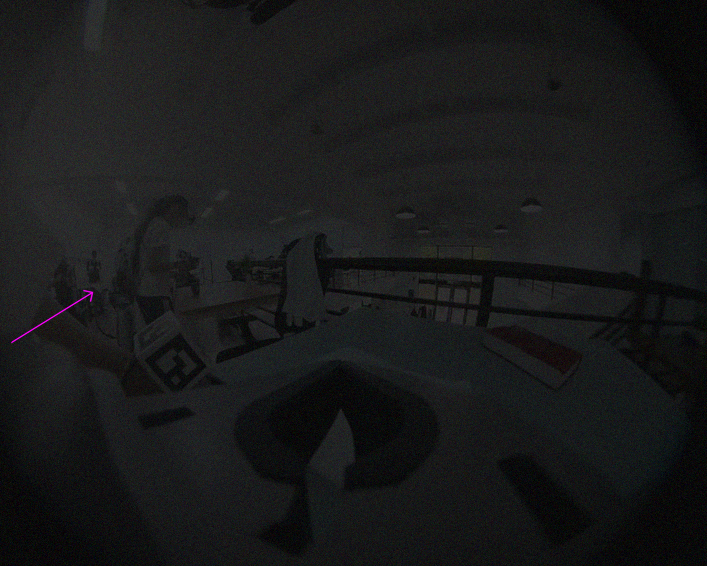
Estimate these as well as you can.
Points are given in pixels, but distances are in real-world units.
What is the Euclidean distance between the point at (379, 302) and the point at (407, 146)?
536cm
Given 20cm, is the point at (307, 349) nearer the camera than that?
no
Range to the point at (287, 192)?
290cm
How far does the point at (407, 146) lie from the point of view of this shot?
311cm
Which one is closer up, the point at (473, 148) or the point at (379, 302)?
the point at (473, 148)
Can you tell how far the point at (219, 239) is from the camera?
481cm
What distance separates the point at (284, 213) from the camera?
527cm
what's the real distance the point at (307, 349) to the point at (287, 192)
327cm
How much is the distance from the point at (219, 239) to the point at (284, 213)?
243cm
